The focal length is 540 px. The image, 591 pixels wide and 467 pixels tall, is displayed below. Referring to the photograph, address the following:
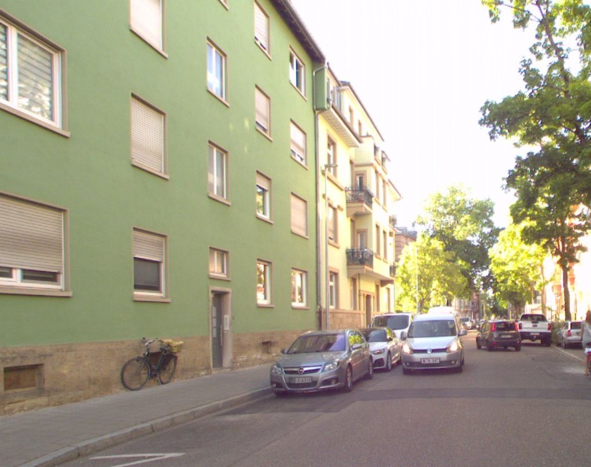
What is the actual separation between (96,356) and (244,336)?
6478 millimetres

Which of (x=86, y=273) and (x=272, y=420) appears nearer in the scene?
(x=272, y=420)

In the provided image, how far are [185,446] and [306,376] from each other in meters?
4.49

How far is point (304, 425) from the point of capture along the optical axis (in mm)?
8078

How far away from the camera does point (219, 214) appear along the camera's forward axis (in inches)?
662

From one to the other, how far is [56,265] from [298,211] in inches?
513

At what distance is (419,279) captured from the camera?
58527 millimetres

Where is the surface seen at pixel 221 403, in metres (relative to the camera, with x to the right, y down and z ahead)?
(-1.40, 3.34, 10.81)

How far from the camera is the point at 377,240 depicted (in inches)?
1301

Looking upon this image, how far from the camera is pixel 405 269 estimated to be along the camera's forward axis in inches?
2451

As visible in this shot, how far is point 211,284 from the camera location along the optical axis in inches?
628

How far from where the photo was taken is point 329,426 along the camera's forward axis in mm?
7822

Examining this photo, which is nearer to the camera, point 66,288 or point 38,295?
point 38,295

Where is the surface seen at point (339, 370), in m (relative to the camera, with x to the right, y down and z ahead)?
(0.99, 2.94, 11.51)

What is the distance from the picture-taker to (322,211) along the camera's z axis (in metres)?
25.9

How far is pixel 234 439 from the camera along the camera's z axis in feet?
24.1

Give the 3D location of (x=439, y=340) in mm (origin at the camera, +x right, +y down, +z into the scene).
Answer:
(4215, 3037, 14994)

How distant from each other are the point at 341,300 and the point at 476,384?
1637 cm

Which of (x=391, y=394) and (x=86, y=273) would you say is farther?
(x=86, y=273)

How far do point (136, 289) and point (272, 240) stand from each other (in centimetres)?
762

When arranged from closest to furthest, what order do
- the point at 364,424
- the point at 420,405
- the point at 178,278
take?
1. the point at 364,424
2. the point at 420,405
3. the point at 178,278

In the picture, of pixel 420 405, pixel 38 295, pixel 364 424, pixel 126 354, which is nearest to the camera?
pixel 364 424

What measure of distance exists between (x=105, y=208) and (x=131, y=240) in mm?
913
